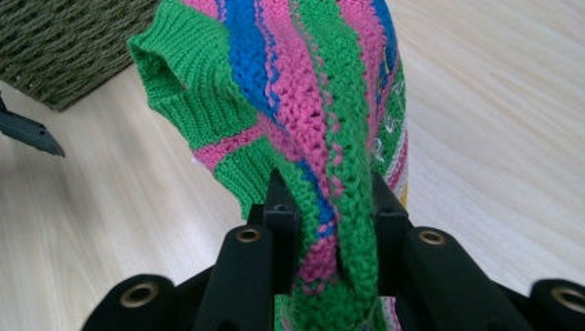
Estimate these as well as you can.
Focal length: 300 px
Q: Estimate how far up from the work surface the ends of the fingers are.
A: 10.6 cm.
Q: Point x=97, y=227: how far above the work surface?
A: 0.0 cm.
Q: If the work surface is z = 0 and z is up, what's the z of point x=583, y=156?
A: 0.0 cm.
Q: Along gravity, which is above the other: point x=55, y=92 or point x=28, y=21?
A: Point x=28, y=21.
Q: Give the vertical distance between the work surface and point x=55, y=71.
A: 3.7 cm.
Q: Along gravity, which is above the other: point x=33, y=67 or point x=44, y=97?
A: Point x=33, y=67.
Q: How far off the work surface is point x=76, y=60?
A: 3.6 cm.
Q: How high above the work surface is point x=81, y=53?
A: 3.7 cm.
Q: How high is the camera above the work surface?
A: 21.2 cm.
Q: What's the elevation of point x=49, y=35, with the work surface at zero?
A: 6.4 cm.
